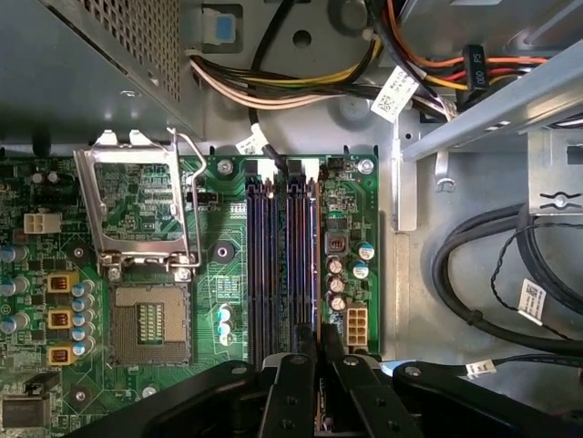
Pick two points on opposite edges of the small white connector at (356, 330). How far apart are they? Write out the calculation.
Physical span ~ 2.1 cm
Endpoints: (356, 304), (356, 348)
Span in the image = 348 - 304 = 44 px
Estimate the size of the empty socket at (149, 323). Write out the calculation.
Physical span ~ 4.1 cm
Endpoints: (149, 285), (149, 364)
Span in the image = 364 - 285 = 79 px
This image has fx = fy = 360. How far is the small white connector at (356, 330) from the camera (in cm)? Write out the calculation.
Depth = focal length * physical span / span in the image = 360 * 2.1 / 44 = 17.2 cm
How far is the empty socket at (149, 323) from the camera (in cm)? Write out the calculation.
Depth = focal length * physical span / span in the image = 360 * 4.1 / 79 = 18.7 cm
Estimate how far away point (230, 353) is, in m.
0.186
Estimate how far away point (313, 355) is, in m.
0.127
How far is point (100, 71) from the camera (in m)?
0.100
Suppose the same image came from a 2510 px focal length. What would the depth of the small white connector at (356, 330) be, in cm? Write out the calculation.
Depth = focal length * physical span / span in the image = 2510 * 2.1 / 44 = 119.8 cm
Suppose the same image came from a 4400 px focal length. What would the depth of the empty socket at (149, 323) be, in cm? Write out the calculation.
Depth = focal length * physical span / span in the image = 4400 * 4.1 / 79 = 228.4 cm
